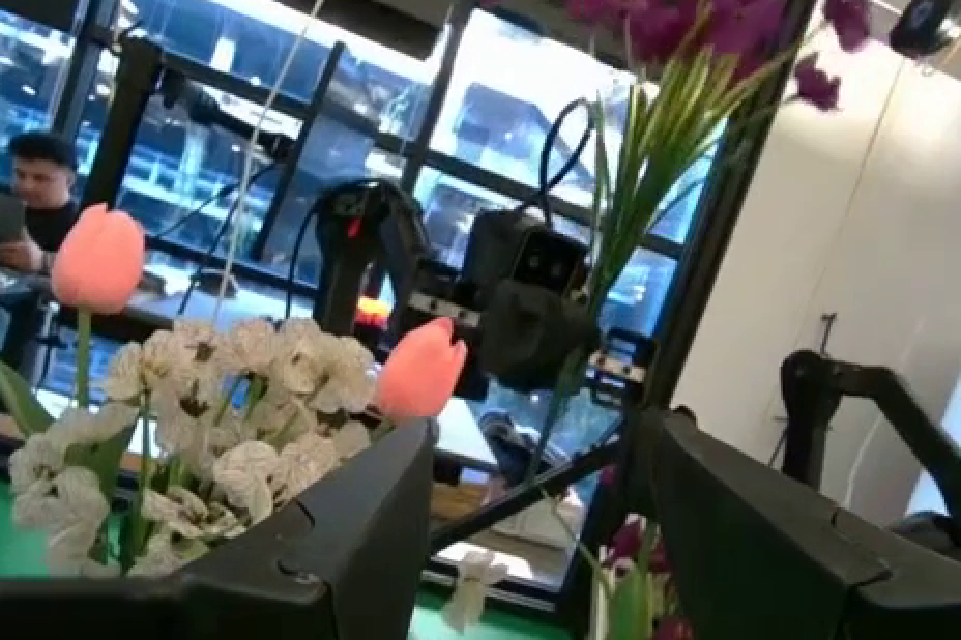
Centering the tool tip on the pink flower at column 100, row 253 calls for a sideways translation of eighteen centimetres to the left.
To bring the tool in line with the green stem at column 81, row 313, nudge it left.
The sideways correction needed to align the end effector with the tulip at column 423, row 365 is four centimetres to the left.
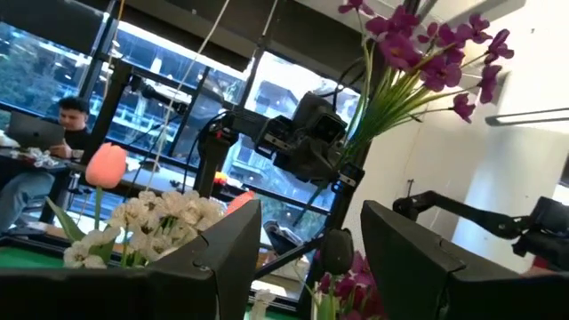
Centering the tool tip on the green stem at column 100, row 189 calls for a sideways translation of twenty-one centimetres to the left.
To bring the tool in line with the pink flower at column 108, row 164, nudge it left.
